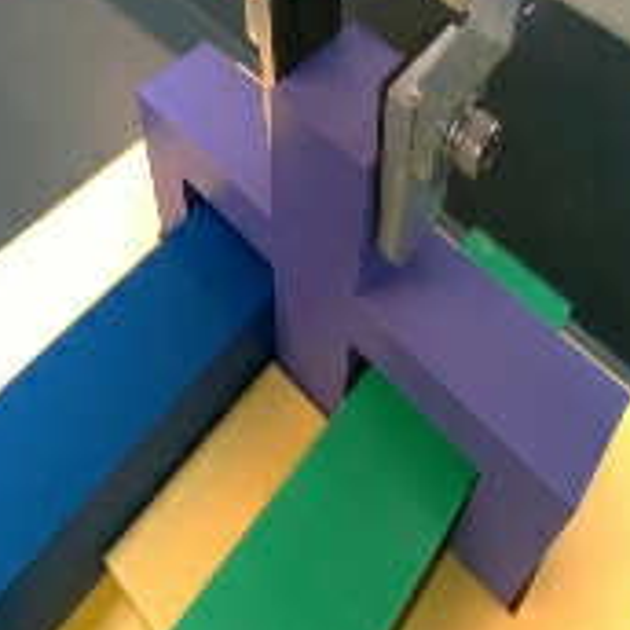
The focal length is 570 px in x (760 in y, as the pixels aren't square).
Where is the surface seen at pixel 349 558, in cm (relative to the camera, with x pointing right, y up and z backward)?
(0.9, -4.4, -14.0)

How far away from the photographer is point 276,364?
0.199 metres

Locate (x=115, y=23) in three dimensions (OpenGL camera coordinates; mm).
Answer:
(-130, 142, -367)

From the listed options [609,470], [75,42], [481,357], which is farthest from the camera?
[75,42]

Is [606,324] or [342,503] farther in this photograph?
[606,324]

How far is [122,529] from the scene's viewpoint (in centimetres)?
17.0

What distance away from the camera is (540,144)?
265 millimetres

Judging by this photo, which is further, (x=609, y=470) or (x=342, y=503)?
(x=609, y=470)

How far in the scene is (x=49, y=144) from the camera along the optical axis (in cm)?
31.5

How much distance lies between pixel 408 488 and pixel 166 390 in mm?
69

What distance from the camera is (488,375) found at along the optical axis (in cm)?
13.6

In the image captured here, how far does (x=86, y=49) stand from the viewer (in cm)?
35.4

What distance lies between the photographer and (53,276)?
209 mm

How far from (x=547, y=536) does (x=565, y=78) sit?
0.571 feet

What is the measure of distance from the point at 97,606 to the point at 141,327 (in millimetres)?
67

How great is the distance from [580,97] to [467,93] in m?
0.171

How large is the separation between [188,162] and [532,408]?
0.113 meters

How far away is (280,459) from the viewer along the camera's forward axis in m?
0.182

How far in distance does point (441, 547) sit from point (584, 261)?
0.533 feet

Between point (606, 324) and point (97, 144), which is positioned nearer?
point (606, 324)

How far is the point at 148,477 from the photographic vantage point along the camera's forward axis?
0.167m

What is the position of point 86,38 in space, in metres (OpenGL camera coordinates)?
(-0.145, 0.132, -0.359)

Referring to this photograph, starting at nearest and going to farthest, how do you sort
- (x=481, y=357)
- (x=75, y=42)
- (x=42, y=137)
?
(x=481, y=357), (x=42, y=137), (x=75, y=42)
